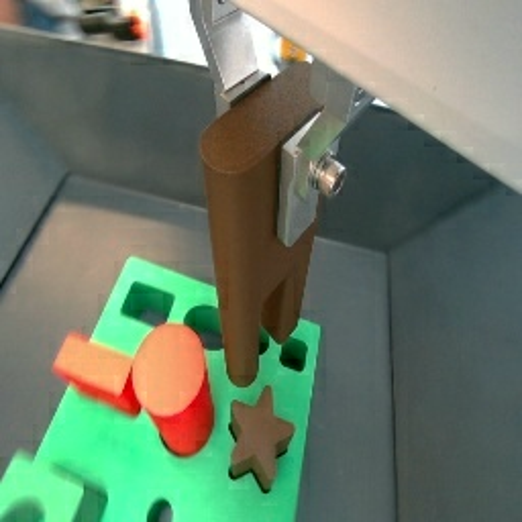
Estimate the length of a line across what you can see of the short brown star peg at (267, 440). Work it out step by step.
Real size ≈ 4.1 cm
Opposite edges: (237, 440), (288, 440)
Size in the image = 288 - 237 = 51 px
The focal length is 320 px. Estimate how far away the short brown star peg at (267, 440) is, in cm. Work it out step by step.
Distance from the camera = focal length × real size / size in the image = 320 × 4.1 / 51 = 25.7 cm
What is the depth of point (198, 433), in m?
0.257
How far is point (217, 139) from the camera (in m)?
0.124
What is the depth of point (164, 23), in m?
0.464
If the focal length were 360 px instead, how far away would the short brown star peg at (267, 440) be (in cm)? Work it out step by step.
Distance from the camera = focal length × real size / size in the image = 360 × 4.1 / 51 = 28.9 cm
